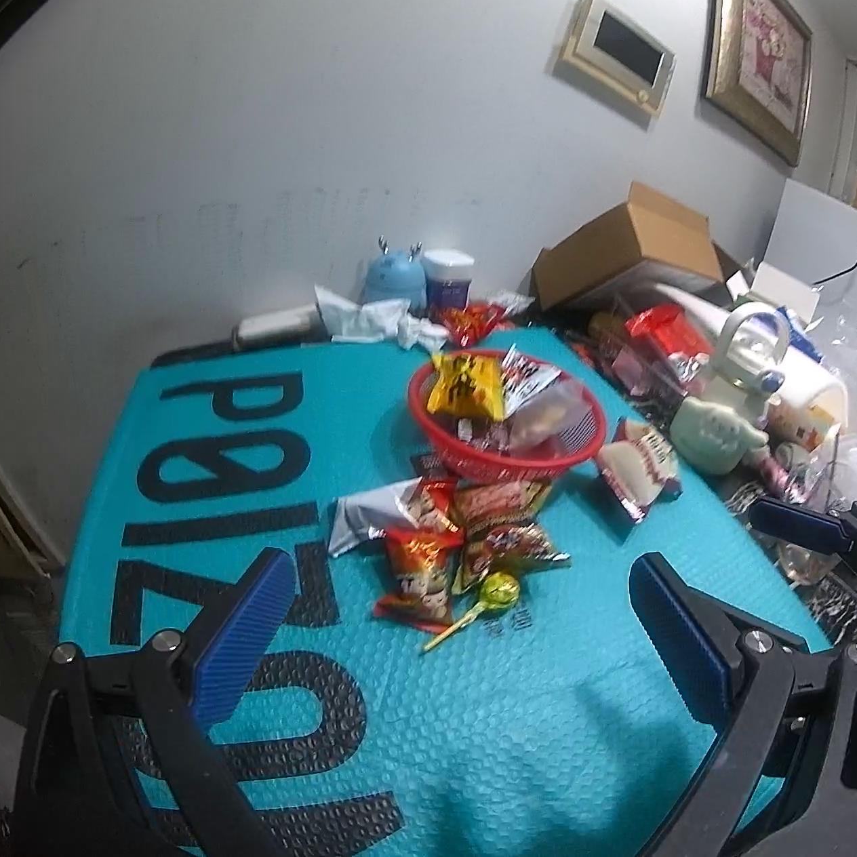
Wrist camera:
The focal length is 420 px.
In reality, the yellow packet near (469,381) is 6.2 cm wide.
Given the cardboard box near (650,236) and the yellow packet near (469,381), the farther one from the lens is the cardboard box.
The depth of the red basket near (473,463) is 31.5 cm.
